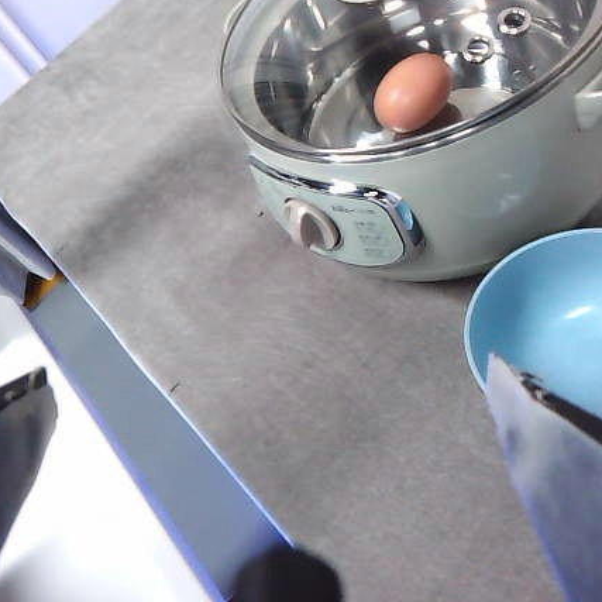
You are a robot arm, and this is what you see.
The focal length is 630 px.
Is the width of the egg under 10 cm? Return a boolean.
True
If the camera stays put, does the egg need to go right or left to end up horizontally centred?
Left
